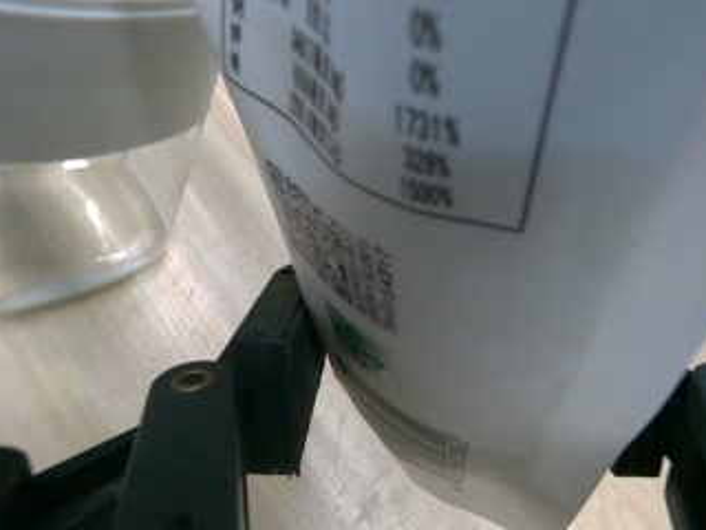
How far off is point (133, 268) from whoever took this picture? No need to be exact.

About 7 in.

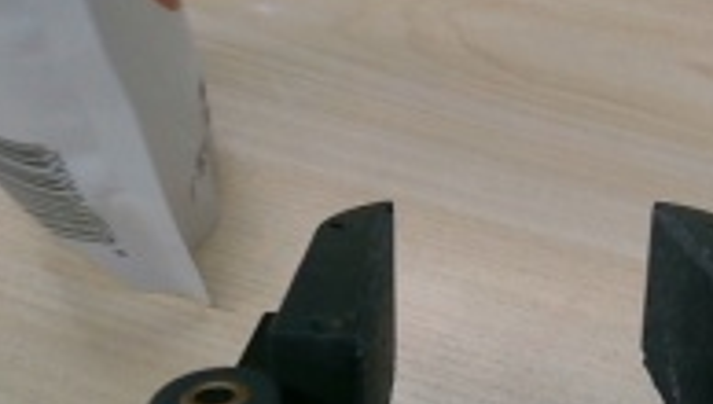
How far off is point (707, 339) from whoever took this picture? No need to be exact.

About 3 in.

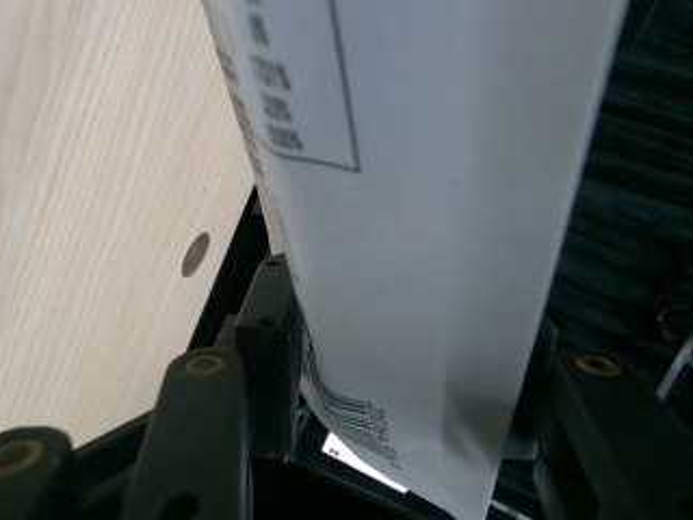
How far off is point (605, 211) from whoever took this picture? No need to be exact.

About 59 in.

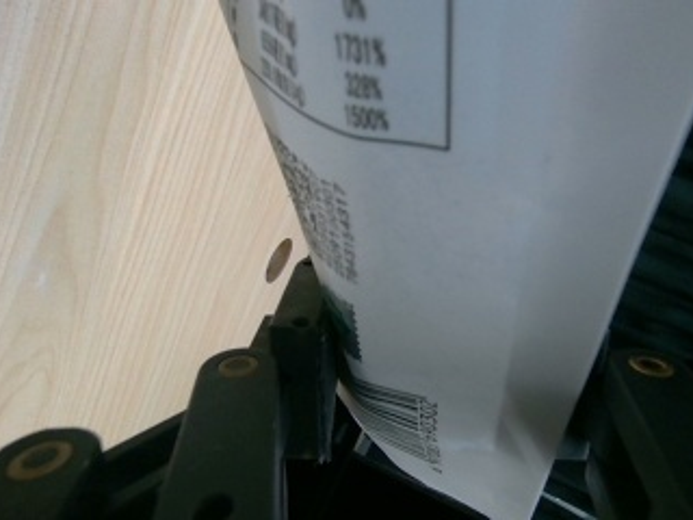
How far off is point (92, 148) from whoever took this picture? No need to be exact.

About 8 in.

